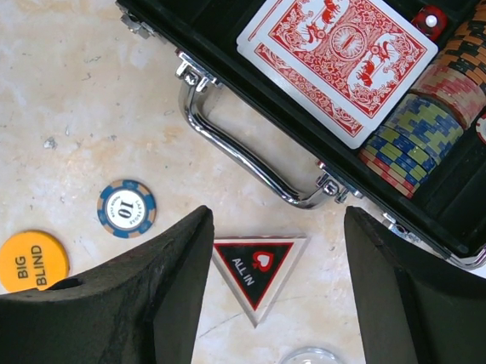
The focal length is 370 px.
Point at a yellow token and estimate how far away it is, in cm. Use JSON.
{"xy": [33, 264], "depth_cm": 25.1}
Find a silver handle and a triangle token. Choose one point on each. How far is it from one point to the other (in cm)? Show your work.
Silver handle: at (304, 200), depth ~ 23.6 cm
Triangle token: at (256, 259), depth ~ 24.9 cm
Offset across the image ~ 5.2 cm
Depth offset = 24.9 - 23.6 = 1.3 cm
Distance = sqrt(offset across the image**2 + depth offset**2) = sqrt(5.2**2 + 1.3**2) = 5.4 cm
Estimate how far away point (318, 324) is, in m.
0.254
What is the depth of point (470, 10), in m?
0.214
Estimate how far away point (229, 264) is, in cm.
25.0
